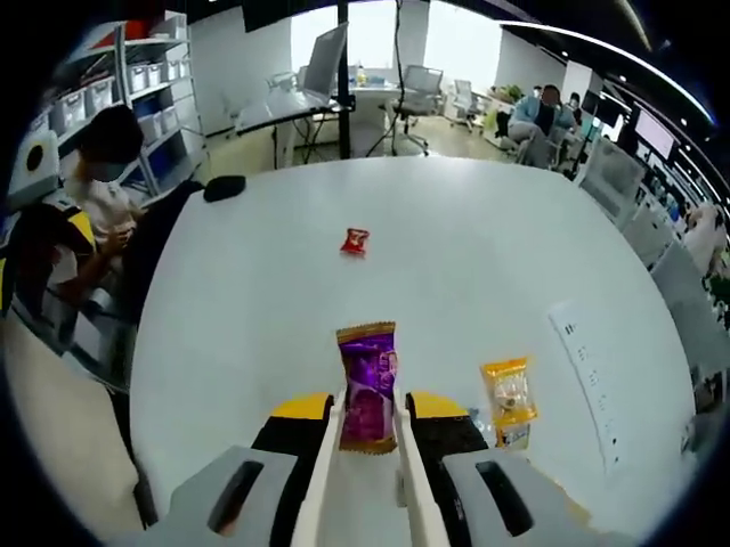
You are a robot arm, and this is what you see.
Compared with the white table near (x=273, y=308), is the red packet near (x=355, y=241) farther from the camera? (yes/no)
yes
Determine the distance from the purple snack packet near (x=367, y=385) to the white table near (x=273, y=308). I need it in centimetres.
17.2
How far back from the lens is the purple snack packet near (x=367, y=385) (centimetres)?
12.7
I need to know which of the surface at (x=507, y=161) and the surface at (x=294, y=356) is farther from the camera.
surface at (x=507, y=161)
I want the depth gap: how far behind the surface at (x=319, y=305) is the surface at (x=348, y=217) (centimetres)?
9.8
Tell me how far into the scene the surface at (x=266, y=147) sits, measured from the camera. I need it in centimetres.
245.4
